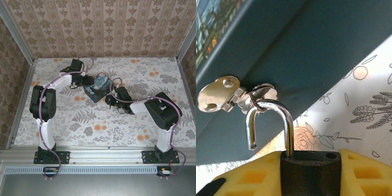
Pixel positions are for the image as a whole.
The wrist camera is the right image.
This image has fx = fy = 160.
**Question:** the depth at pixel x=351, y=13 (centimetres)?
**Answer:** 6.7

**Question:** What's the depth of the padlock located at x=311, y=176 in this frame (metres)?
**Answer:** 0.075

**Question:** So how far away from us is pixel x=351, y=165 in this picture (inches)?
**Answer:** 2.8

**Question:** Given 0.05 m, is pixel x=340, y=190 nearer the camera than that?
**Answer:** No.

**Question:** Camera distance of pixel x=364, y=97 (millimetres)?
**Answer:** 93

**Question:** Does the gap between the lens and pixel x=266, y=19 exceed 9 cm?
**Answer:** No.

